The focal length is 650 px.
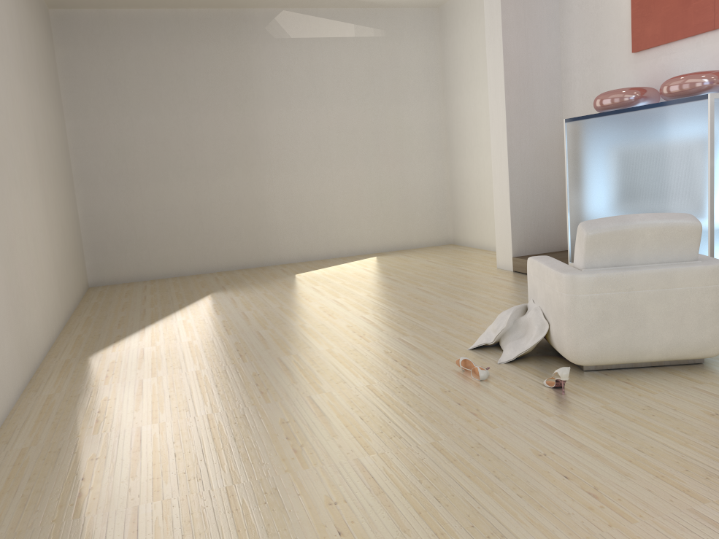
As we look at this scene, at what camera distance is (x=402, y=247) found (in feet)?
32.8

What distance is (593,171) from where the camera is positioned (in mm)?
5749

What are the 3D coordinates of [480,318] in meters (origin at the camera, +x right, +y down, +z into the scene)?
(0.96, 0.39, 5.13)

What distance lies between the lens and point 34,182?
5548mm

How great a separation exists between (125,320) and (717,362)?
497 centimetres

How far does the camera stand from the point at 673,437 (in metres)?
2.73

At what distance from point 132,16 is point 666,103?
6717 mm

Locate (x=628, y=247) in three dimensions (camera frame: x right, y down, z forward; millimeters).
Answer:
(1466, -119, 3539)

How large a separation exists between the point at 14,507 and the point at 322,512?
1.26 m

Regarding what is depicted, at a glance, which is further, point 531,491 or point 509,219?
point 509,219

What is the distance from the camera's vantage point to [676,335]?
3498 millimetres

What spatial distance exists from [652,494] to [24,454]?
9.09ft

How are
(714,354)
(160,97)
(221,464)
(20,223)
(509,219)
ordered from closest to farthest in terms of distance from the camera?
(221,464) < (714,354) < (20,223) < (509,219) < (160,97)

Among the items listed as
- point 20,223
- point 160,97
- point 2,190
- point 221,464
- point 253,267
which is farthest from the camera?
point 253,267

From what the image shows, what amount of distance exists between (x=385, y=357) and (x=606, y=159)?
280cm

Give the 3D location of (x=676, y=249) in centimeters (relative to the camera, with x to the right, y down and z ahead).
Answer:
(173, -11, 354)

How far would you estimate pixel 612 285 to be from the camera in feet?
11.4

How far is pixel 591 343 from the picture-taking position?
352 centimetres

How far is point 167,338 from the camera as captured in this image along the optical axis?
5301mm

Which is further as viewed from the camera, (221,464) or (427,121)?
(427,121)

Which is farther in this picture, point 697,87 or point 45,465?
point 697,87

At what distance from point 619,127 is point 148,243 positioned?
6.18 m

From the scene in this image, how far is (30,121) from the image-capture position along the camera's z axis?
18.8 ft
